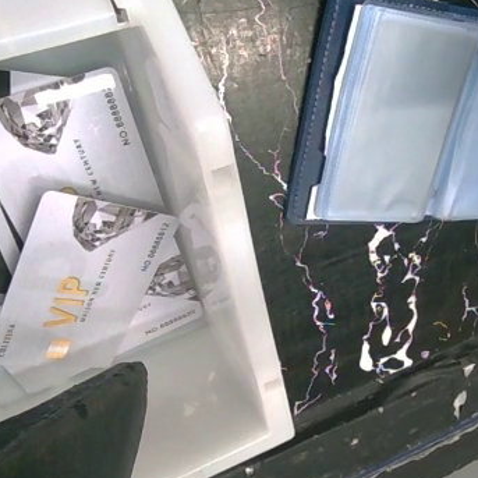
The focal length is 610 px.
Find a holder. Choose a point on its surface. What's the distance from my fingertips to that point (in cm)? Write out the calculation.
Where the fingertips would meet: pixel (319, 375), depth: about 14.9 cm
Holder: pixel (448, 102), depth: about 27.6 cm
Ahead = object depth - fingertip depth = 27.6 - 14.9 = 12.7 cm
Right of the fingertips: about 5.7 cm
Down from the fingertips: about -11.0 cm
Total distance = sqrt(ahead^2 + right^2 + down^2) = sqrt(12.7^2 + 5.7^2 + (-11.0)^2) = 17.7 cm
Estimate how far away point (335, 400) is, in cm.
38.0
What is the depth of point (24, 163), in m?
0.210
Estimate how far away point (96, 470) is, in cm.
11.8
